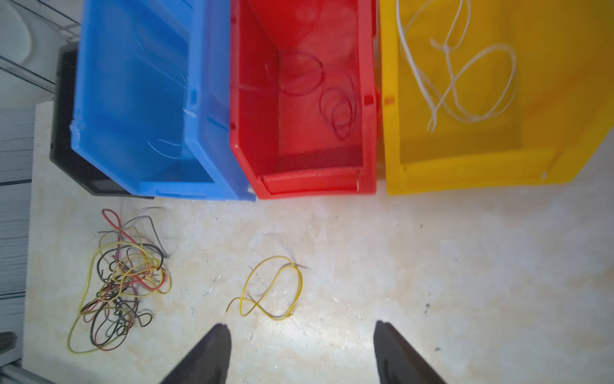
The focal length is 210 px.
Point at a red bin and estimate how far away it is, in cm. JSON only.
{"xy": [303, 115], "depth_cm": 24.6}
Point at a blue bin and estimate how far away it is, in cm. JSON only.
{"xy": [152, 138], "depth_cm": 26.0}
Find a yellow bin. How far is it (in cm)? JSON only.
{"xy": [547, 156], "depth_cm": 14.1}
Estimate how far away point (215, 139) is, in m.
0.17
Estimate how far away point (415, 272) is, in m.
0.21
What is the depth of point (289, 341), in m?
0.24
